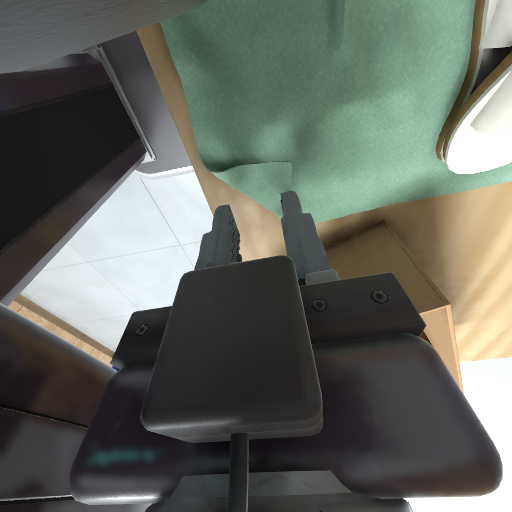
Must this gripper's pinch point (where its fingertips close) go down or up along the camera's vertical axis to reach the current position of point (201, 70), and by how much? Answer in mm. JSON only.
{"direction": "up", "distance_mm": 83}

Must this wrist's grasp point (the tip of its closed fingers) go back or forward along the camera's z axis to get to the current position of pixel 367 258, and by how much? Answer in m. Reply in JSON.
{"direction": "forward", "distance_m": 0.047}

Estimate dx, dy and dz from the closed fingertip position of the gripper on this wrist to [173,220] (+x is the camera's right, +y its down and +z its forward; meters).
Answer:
(-0.433, -0.156, 0.982)

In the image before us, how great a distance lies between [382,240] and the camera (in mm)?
204

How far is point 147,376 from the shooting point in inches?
2.49

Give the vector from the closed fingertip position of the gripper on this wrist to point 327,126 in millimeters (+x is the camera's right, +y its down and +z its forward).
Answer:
(50, -65, 3)

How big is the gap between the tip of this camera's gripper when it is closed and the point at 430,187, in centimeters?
16.1

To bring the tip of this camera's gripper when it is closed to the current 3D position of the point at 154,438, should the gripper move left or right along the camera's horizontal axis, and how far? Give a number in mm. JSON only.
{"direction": "left", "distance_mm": 26}

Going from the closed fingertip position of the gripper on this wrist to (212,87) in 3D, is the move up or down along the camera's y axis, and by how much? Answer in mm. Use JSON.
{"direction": "up", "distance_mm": 78}

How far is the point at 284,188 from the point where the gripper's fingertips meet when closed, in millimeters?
48

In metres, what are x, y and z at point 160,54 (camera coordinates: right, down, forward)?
(-0.057, -0.121, 0.131)

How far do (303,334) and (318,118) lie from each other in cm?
16.4

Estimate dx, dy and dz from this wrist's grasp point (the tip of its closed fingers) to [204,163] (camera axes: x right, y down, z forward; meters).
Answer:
(-0.042, -0.043, 0.013)

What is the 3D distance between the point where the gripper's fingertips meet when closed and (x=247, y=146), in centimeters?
5.6

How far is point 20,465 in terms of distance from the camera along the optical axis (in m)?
0.073

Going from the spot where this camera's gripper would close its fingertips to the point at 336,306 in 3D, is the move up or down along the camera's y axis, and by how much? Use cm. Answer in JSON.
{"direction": "down", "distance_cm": 4.4}

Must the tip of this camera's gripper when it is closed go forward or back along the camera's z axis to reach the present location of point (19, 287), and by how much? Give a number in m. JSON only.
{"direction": "forward", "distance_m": 0.141}

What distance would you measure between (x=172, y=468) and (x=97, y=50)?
0.773 metres

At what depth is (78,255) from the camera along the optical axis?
1293 mm

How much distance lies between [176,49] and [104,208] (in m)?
1.195
